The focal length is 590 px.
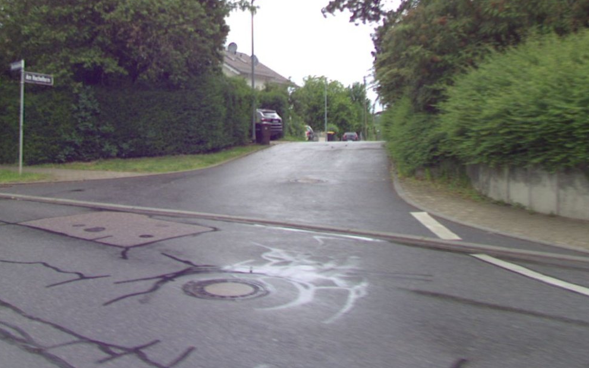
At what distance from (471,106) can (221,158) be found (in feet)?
31.1

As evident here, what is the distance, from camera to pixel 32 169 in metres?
16.6

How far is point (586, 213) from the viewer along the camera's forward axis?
936 cm

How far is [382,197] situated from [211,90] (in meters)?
10.6

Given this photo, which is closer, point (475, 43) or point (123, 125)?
point (475, 43)

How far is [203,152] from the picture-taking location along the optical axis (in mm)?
20119

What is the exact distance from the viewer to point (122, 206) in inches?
414

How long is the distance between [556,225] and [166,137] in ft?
42.0

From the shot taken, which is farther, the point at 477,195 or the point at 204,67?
the point at 204,67

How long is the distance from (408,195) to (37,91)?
1174 centimetres

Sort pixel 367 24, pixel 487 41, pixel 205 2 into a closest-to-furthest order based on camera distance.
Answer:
1. pixel 487 41
2. pixel 205 2
3. pixel 367 24

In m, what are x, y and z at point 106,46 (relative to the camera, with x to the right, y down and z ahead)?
(-6.03, -4.27, 18.12)

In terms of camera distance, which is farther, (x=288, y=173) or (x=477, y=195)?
(x=288, y=173)

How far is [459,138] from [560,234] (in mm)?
4334

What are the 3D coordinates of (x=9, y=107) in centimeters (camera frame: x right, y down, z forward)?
(-894, -226, 1739)

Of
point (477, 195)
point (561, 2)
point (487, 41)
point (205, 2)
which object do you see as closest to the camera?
point (477, 195)

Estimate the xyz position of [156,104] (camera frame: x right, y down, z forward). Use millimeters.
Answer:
(-4490, -2484, 18674)

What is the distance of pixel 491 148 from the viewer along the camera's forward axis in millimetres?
10668

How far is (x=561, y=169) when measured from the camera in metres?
9.60

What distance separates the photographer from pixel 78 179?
13955 mm

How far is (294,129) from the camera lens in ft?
125

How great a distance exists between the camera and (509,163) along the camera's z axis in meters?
10.6

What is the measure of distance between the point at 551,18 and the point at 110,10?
41.7ft
